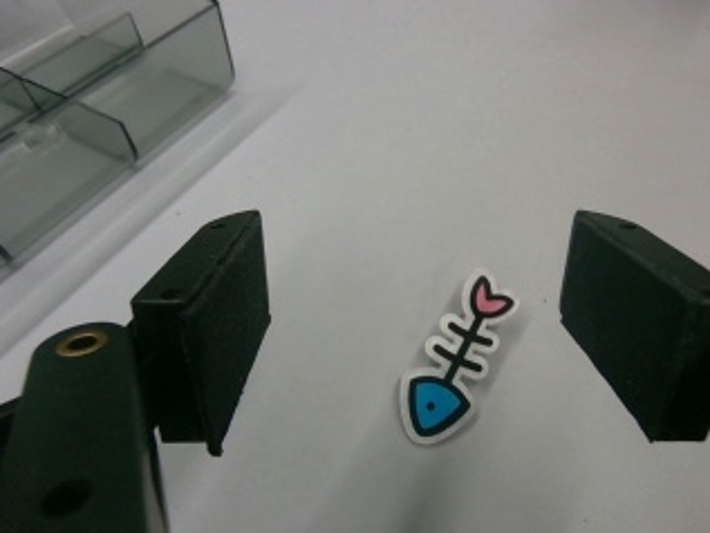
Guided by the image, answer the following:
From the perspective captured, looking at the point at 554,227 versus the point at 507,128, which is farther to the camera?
the point at 507,128

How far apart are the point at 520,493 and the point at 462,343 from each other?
45 millimetres

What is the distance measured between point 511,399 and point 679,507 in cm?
4.9

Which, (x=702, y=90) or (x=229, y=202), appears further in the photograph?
(x=702, y=90)

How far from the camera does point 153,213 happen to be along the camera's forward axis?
0.194 metres

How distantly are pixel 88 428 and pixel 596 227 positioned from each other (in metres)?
0.089

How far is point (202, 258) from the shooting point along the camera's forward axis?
3.36 inches

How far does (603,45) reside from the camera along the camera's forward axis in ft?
0.812

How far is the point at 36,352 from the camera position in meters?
0.071

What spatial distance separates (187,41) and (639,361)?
0.631 feet

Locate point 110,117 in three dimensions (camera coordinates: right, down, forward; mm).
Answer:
(-90, -55, 183)

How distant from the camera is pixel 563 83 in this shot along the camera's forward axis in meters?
0.230

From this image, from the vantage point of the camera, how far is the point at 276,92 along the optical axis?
0.238 metres

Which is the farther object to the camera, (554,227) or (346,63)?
(346,63)

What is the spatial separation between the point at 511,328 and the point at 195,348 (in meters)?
0.110

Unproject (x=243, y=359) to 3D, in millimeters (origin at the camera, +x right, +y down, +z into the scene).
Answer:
(-21, 18, 93)

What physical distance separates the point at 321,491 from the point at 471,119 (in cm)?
16.6

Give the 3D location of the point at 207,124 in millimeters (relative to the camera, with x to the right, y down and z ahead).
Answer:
(-67, -65, 226)

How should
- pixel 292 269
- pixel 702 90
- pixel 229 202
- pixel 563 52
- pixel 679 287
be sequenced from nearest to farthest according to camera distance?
pixel 679 287, pixel 292 269, pixel 229 202, pixel 702 90, pixel 563 52

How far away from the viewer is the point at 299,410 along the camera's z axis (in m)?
0.143

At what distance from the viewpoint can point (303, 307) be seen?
165mm

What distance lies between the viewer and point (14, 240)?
0.175m

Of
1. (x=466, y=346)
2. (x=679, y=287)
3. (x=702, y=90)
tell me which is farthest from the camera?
(x=702, y=90)
